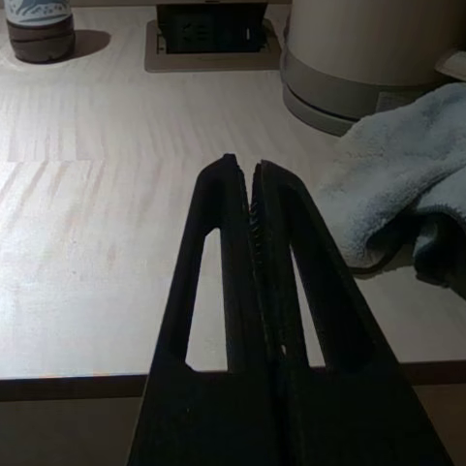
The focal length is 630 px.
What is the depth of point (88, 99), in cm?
55.9
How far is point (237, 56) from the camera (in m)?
0.62
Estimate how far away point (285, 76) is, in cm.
54.2
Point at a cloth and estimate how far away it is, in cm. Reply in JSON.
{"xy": [415, 174], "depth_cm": 36.7}
